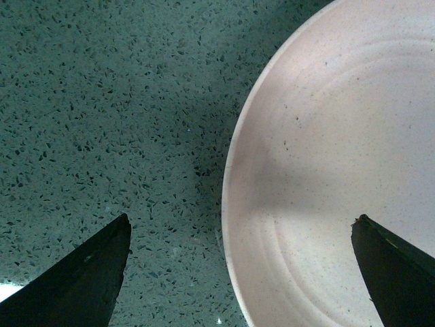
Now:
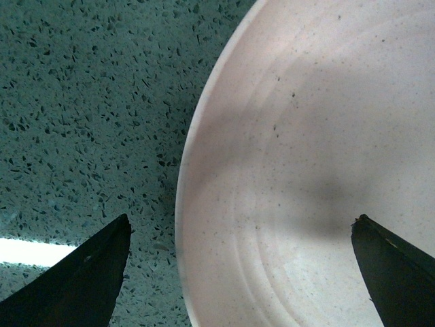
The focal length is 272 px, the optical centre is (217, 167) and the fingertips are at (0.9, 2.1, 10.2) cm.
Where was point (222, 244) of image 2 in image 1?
[250, 235]
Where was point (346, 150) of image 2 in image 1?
[339, 158]
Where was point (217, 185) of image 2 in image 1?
[245, 187]
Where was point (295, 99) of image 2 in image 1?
[298, 121]
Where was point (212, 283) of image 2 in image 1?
[245, 266]
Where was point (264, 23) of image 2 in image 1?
[276, 69]
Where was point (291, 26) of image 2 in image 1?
[294, 70]
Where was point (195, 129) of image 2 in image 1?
[234, 147]
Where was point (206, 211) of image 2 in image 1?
[238, 207]
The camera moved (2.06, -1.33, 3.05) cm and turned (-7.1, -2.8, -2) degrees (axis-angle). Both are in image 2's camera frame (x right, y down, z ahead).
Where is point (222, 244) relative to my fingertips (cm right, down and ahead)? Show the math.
Same point in image 1: (250, 235)
Lens distortion: small
Corrected for the turn = (250, 235) rotated by (7.1, 2.8, 2) degrees = (261, 202)
Parallax in y = 202 - 244 = -42 px
Pixels from centre = 202 - 167 = 35 px
Depth = (focal length * move down - pixels from centre * move ahead) / parallax = (272 * (-1.33) - 35 * 3.05) / (-42) = (-361.76 - 106.75) / (-42) = -468.51 / (-42) = 11.2 cm
Right of the camera = (x - centre x) * depth / focal length = (222 - 217) * 11.2 / 272 = 0.2 cm
Down from the camera = (y - centre y) * depth / focal length = (244 - 167) * 11.2 / 272 = 3.2 cm
Offset = (right, down, depth) - fingertips = (0.2, 3.2, 11.2) - (0.9, 2.1, 10.2) = (-0.7, 1.1, 1.0) cm
Between the fingers? maybe
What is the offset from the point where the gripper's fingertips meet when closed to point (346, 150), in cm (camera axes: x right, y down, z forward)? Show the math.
Same point in image 1: (339, 158)
Lens distortion: small
Corrected for the turn = (339, 158) rotated by (7.1, 2.8, 2) degrees = (358, 128)
Parallax in y = 128 - 150 = -22 px
Pixels from centre = 128 - 167 = -39 px
Depth = (focal length * move down - pixels from centre * move ahead) / parallax = (272 * (-1.33) - (-39) * 3.05) / (-22) = (-361.76 - (-118.95)) / (-22) = -242.81 / (-22) = 11.0 cm
Right of the camera = (x - centre x) * depth / focal length = (346 - 217) * 11.0 / 272 = 5.2 cm
Down from the camera = (y - centre y) * depth / focal length = (150 - 167) * 11.0 / 272 = -0.7 cm
Offset = (right, down, depth) - fingertips = (5.2, -0.7, 11.0) - (0.9, 2.1, 10.2) = (4.3, -2.8, 0.8) cm
Between the fingers? no
